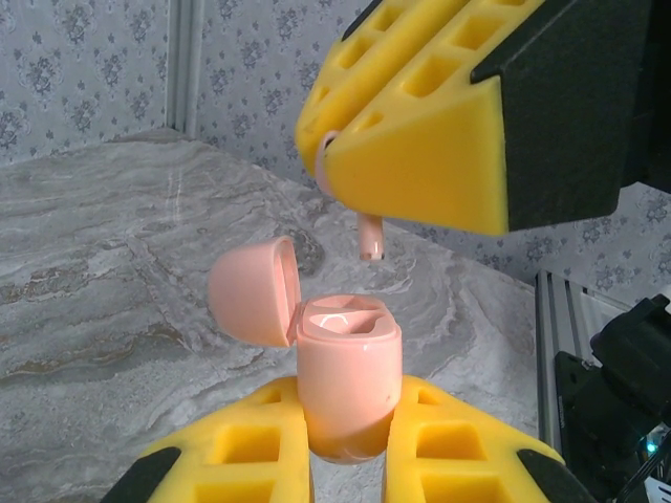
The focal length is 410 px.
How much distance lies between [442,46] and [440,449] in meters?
0.071

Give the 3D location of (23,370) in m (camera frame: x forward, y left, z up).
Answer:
(0.312, 0.238, -0.091)

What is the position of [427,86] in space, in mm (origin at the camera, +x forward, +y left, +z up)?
(76, -18, 31)

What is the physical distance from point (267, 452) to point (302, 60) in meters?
0.702

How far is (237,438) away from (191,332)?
0.342 metres

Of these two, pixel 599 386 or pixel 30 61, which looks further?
pixel 30 61

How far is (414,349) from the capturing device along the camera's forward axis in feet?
1.464

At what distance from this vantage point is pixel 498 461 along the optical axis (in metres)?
0.058

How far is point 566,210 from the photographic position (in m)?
0.081

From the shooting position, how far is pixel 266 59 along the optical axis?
0.701 meters

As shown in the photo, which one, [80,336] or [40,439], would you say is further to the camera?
[80,336]

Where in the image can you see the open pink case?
(346,346)

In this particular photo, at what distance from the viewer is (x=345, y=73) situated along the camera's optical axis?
0.094 m

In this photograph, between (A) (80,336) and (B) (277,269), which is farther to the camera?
(A) (80,336)

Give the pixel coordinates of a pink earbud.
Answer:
(371, 237)

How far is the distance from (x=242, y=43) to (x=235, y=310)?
0.742 m

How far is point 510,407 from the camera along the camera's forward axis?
0.412m

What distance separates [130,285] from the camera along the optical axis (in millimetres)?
414

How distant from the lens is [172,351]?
36.3 cm
